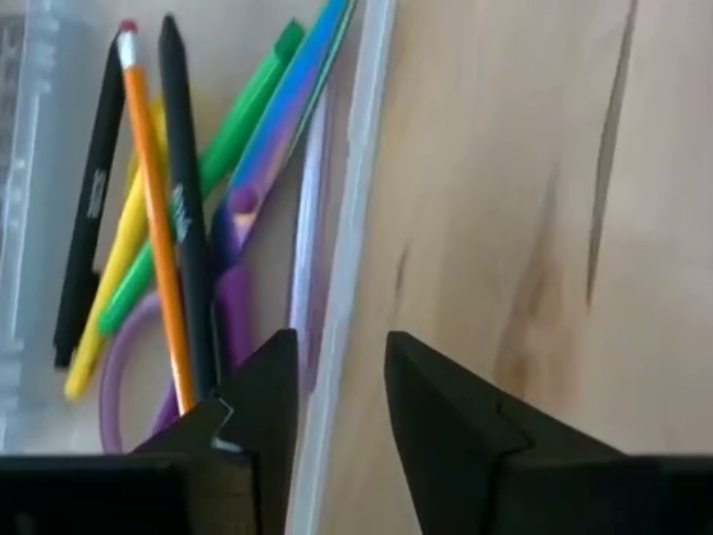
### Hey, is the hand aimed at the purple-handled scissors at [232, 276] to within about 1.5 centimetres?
no

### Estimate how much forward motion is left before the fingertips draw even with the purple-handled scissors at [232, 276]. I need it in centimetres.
6.7

